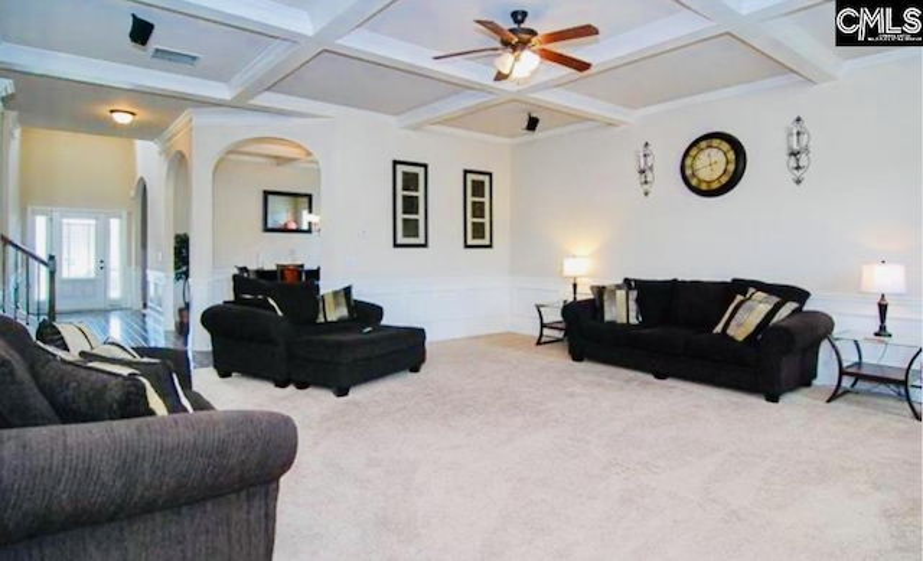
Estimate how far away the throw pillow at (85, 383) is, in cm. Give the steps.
Edge pixels: (33, 376), (154, 415)
Physical size ≈ 37.0 cm
Apparent size = sqrt((154 - 33)^2 + (415 - 376)^2) = 127 px
Focal length ≈ 590 px
Distance from the camera = focal length * physical size / apparent size = 590 * 37.0 / 127 = 171.9 cm
